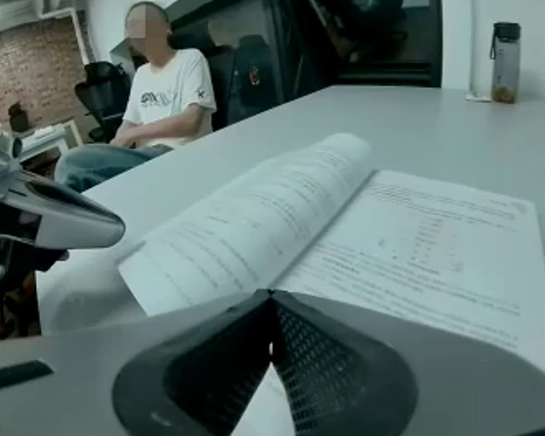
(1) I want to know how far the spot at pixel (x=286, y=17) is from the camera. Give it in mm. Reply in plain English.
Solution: Close to 1120 millimeters.
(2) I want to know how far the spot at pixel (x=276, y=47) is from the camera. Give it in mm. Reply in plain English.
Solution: Close to 1207 millimeters.
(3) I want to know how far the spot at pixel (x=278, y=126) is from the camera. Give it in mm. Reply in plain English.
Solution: Close to 522 millimeters.
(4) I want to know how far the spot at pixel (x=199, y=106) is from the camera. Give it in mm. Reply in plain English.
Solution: Close to 917 millimeters.
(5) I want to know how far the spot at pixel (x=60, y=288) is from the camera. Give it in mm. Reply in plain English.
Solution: Close to 215 millimeters.
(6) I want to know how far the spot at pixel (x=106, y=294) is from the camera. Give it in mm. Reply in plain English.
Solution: Close to 205 millimeters.
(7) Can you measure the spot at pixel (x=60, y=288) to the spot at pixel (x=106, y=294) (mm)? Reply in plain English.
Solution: About 69 millimeters, straight-line.
